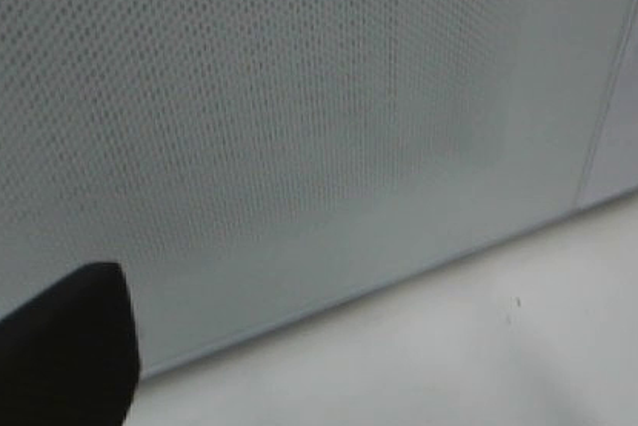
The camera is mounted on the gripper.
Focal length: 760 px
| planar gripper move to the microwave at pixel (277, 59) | Left 1.4 inches, then up 0.9 inches. |
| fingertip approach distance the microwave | 3.6 inches. |
